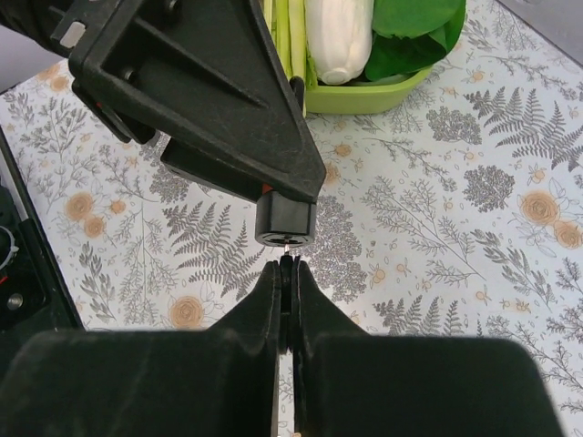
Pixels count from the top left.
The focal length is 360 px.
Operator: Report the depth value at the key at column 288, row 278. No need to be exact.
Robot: Around 12 centimetres.
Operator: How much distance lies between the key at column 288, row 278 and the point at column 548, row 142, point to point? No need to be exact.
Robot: Around 46 centimetres.
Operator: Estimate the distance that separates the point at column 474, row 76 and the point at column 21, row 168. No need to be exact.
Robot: Around 64 centimetres.
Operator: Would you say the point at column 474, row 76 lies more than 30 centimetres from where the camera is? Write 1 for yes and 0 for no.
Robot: 1
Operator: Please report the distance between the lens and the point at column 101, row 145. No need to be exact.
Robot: Around 50 centimetres.
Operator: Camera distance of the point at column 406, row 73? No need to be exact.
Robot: Around 40 centimetres.
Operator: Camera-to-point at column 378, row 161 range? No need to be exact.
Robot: Around 45 centimetres.
